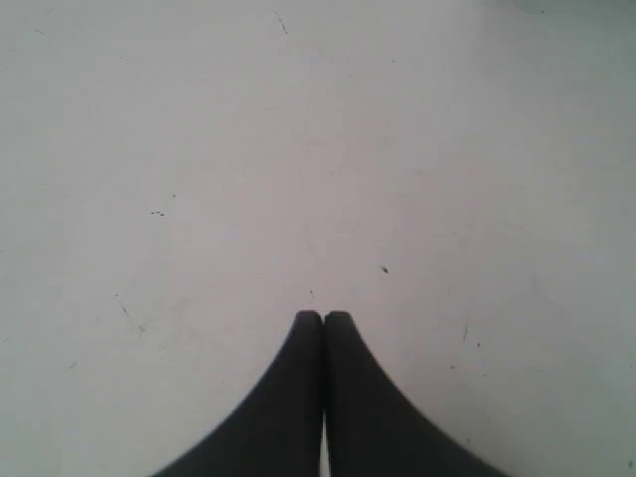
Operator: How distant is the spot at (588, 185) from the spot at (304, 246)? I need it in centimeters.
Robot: Somewhere around 17.4 centimeters.
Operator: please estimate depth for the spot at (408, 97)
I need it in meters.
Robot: 0.374 meters, roughly.
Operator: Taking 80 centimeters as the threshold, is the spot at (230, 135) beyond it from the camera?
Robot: nope
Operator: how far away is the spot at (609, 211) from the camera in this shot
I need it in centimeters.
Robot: It's about 28.0 centimeters away.
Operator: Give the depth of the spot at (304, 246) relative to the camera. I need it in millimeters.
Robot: It's roughly 290 millimeters from the lens.
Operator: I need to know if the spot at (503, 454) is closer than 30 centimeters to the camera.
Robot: yep
